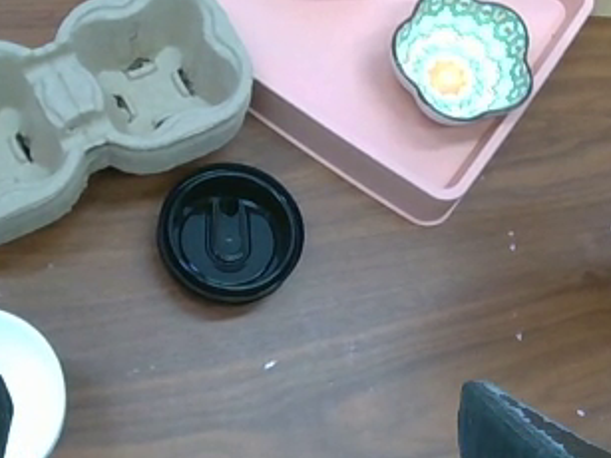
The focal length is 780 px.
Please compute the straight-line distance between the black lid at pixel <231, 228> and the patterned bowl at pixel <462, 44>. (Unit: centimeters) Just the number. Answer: 21.8
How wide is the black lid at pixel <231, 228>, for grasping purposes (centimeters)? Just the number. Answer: 9.0
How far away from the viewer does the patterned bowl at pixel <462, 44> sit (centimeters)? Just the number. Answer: 55.2
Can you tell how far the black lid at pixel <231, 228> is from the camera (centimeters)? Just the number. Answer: 49.3
